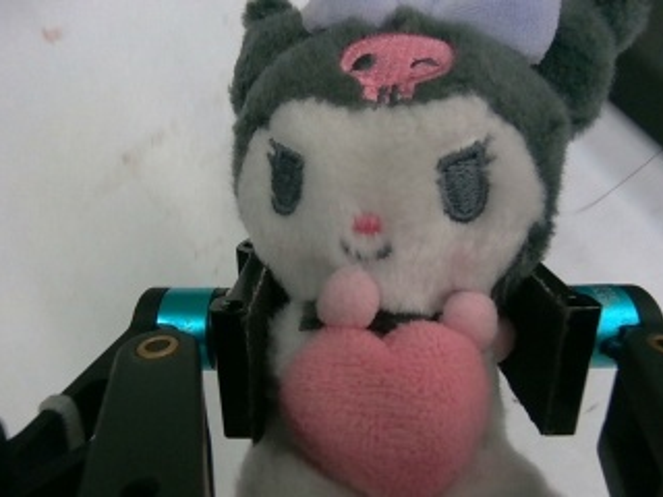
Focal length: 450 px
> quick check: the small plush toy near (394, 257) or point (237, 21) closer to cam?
The small plush toy near (394, 257).
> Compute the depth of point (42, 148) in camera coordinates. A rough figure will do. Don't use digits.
Twenty-one centimetres.
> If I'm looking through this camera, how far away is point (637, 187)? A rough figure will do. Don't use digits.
Nineteen centimetres.
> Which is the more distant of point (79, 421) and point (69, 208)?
Point (69, 208).
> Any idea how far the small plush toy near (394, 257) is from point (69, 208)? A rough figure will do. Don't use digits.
Twenty centimetres.
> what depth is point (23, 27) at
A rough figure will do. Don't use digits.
Twenty-four centimetres.
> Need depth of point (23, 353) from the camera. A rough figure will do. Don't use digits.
Nineteen centimetres.
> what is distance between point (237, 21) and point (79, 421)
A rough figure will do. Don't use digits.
Twenty-one centimetres.
